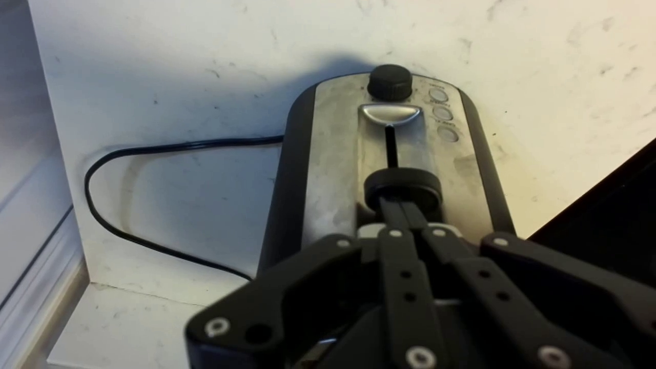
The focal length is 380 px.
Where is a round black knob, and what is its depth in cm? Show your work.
Pixel: (391, 82)
Endpoints: (369, 82), (411, 84)
Apparent size = √((411 - 369)² + (84 - 82)²) = 42 px
True size ≈ 2.7 cm
Depth = focal length · true size / apparent size = 380 · 2.7 / 42 = 24.4 cm
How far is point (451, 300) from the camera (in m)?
0.10
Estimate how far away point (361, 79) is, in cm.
25.7
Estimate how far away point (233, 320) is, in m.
0.09
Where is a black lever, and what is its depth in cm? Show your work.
Pixel: (403, 180)
Endpoints: (364, 189), (441, 191)
Apparent size = √((441 - 364)² + (191 - 189)²) = 77 px
True size ≈ 3.6 cm
Depth = focal length · true size / apparent size = 380 · 3.6 / 77 = 17.8 cm
